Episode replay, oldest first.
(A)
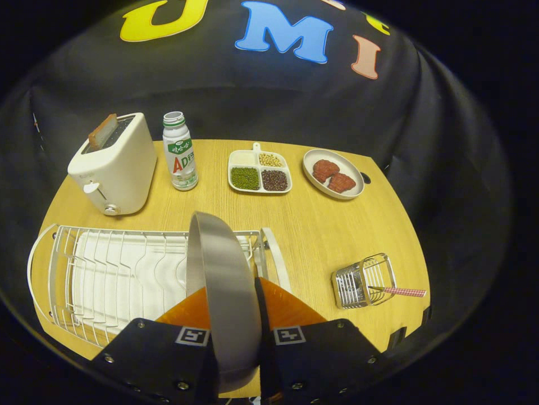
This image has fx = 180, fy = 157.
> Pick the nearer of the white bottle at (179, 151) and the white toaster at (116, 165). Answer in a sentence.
The white toaster is the nearer one.
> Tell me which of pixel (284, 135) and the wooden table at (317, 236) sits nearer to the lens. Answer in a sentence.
The wooden table at (317, 236) is closer.
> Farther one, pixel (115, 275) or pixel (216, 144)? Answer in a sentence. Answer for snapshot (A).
The farther one is pixel (216, 144).
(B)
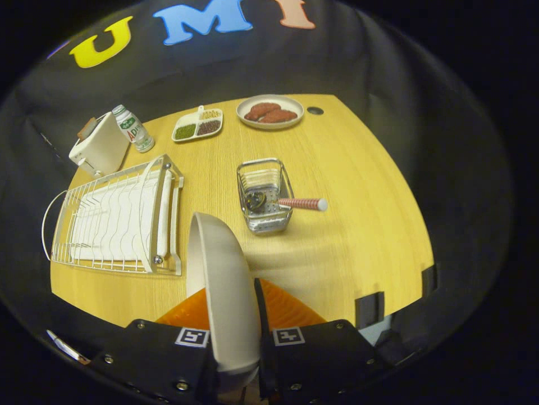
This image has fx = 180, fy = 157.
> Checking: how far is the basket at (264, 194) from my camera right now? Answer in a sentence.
The depth is 34.9 cm.
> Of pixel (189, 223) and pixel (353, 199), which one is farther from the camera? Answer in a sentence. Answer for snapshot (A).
I think pixel (353, 199).
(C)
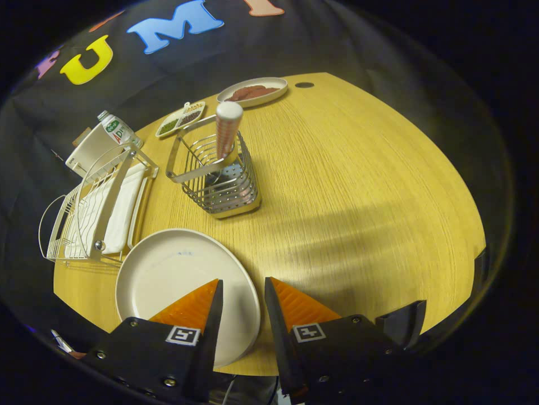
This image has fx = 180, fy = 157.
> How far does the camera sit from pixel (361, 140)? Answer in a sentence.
Pixel (361, 140) sits about 25.3 cm away.
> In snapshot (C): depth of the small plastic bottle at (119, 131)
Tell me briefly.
35.7 cm.
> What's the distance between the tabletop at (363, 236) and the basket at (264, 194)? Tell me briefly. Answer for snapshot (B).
Straight line: 21.4 cm.
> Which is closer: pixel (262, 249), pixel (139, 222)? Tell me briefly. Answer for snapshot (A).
Pixel (262, 249), by the look of it.
